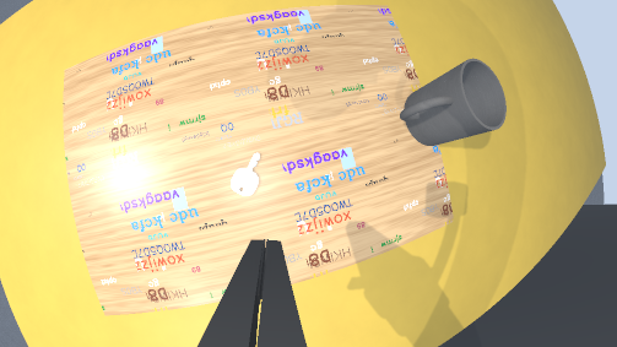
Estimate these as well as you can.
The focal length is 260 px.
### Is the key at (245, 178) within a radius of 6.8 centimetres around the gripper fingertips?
No

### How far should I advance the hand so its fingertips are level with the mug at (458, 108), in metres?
For the fingertips to be even with the mug at (458, 108), the arm must advance 0.119 metres.

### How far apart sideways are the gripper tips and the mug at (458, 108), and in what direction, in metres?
The left/right displacement of the mug at (458, 108) relative to the tool tip is 0.177 metres to the right.

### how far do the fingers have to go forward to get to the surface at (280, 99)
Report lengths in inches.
The approach depth from the fingertips to the surface at (280, 99) is about 7.5 inches.

